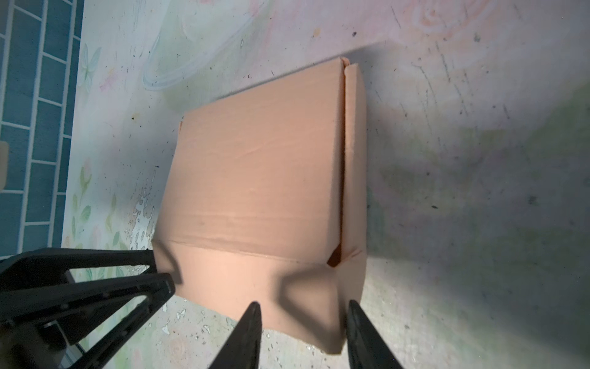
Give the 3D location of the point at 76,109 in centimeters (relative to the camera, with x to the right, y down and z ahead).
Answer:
(-48.6, -16.9, 45.1)

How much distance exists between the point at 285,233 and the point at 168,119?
260 millimetres

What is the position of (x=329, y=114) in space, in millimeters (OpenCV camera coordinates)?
(16, -38, 109)

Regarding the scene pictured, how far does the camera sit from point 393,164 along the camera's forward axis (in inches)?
5.38

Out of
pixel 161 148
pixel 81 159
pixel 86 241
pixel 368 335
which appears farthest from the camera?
pixel 81 159

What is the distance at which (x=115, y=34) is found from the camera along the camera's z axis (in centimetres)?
36.8

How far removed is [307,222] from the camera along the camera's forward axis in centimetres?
9.8

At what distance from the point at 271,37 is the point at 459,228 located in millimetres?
207

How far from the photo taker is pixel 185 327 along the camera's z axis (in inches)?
9.11

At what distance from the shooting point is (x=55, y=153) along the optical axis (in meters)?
0.478

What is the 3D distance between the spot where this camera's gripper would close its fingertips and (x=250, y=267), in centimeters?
3.2

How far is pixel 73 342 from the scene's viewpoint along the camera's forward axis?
0.482 ft

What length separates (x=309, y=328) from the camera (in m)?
0.094

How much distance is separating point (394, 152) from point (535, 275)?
9.0 centimetres

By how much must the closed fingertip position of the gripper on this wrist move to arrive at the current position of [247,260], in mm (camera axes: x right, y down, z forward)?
(-27, -17, 15)

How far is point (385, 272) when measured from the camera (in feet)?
0.442

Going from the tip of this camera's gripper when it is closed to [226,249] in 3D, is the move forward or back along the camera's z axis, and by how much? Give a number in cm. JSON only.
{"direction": "forward", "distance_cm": 2.3}

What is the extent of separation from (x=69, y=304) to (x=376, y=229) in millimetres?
175

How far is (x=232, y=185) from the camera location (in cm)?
13.3

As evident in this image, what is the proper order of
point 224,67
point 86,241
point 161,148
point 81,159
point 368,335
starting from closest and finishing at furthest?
1. point 368,335
2. point 224,67
3. point 161,148
4. point 86,241
5. point 81,159

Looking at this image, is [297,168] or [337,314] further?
[297,168]

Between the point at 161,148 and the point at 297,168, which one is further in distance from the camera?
the point at 161,148

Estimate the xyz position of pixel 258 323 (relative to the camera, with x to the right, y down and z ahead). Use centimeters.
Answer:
(-1.8, 5.2, 8.9)

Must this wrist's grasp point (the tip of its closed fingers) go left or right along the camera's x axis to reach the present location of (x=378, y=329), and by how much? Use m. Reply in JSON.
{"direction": "right", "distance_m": 0.051}

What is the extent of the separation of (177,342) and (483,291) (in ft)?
0.960

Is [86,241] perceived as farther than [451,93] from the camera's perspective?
Yes
